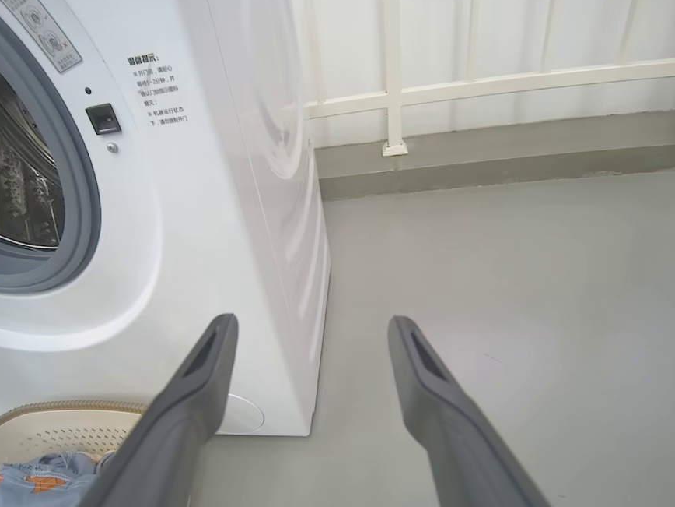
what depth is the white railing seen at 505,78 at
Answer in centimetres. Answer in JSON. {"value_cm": 113.5}
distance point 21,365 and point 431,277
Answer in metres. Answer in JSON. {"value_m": 0.716}
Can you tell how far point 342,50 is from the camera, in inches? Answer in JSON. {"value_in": 44.4}
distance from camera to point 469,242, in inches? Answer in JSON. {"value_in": 35.6}
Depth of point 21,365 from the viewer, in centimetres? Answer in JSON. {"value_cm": 45.6}
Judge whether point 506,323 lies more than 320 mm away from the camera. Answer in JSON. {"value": true}
